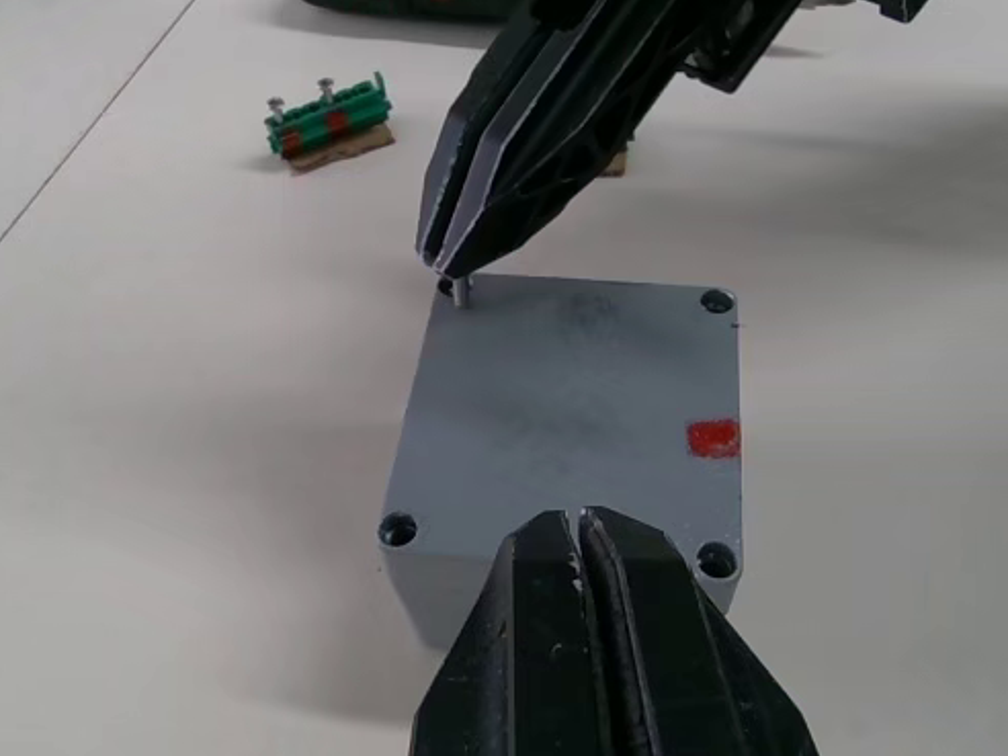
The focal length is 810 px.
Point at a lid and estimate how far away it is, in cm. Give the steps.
Position in the image: (578, 421)
Edge pixels: (395, 464), (741, 457)
Size in the image = √((741 - 395)² + (464 - 457)²) = 346 px
Physical size ≈ 6.8 cm
Depth = focal length · physical size / size in the image = 810 · 6.8 / 346 = 15.9 cm
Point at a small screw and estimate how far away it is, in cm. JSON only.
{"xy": [457, 296], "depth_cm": 17.9}
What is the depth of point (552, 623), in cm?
6.9
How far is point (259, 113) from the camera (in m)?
0.334
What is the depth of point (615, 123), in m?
0.157
